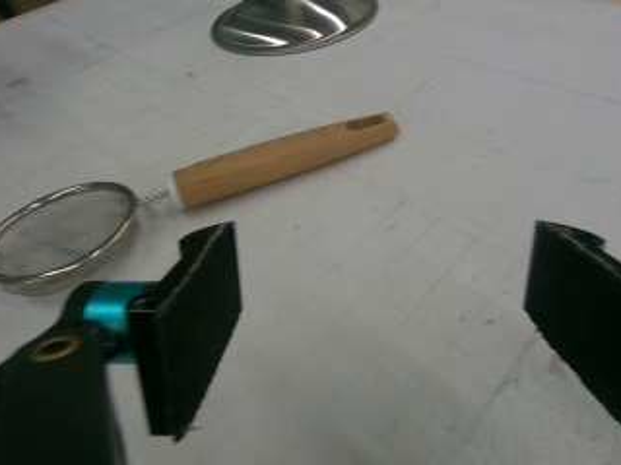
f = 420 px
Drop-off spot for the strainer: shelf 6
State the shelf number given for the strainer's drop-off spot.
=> Shelf 6
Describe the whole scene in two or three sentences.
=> A small round mesh strainer with a wooden handle lies on a scuffed, whitish surface, with part of a shiny metal object behind it. Dark gripper fingers reach in from the left and right, and there is a shiny teal part on the left one.
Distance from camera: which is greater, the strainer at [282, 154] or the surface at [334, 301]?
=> the strainer at [282, 154]
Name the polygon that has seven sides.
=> A heptagon
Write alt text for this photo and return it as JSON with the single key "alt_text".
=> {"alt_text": "A wooden-handled mesh strainer on a scuffed white surface, seen between two dark gripper fingers"}
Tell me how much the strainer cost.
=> The photo can't tell me that.
